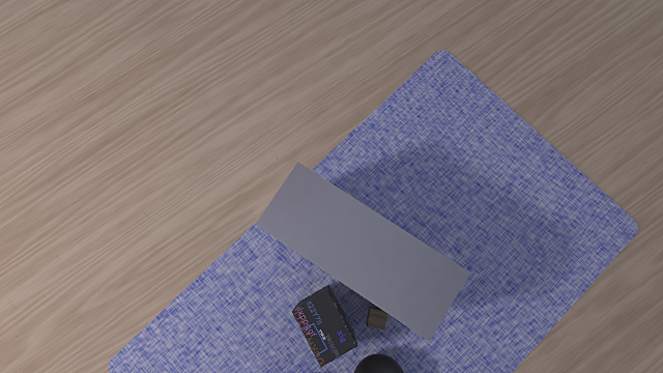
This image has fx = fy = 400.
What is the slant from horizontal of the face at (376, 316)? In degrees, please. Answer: 1
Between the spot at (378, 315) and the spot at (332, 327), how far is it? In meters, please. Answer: 0.097
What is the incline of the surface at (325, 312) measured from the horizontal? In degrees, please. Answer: 0
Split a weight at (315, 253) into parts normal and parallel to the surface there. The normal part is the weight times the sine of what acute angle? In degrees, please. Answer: 90
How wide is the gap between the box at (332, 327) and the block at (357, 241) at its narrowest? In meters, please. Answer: 0.018
